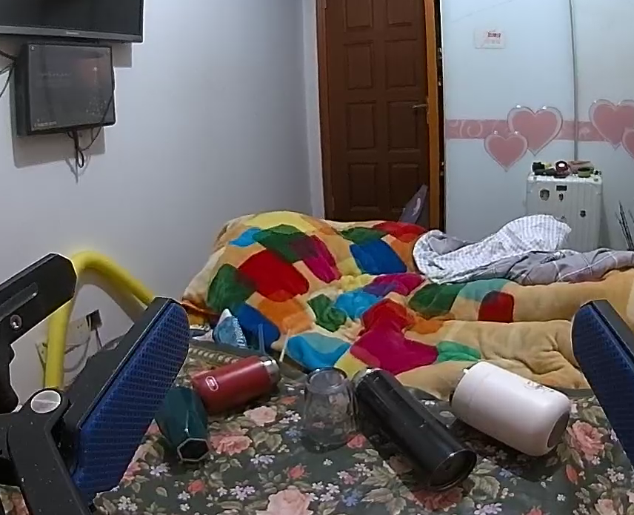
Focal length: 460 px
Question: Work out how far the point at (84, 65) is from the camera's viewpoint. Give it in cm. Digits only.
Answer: 129.4

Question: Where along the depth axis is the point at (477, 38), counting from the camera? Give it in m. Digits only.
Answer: 1.979

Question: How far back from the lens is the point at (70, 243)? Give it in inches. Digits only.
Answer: 56.5

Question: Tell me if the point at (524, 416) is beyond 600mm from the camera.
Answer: No

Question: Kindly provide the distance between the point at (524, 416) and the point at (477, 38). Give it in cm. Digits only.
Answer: 206.3

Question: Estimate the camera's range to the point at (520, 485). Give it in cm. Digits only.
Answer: 42.7

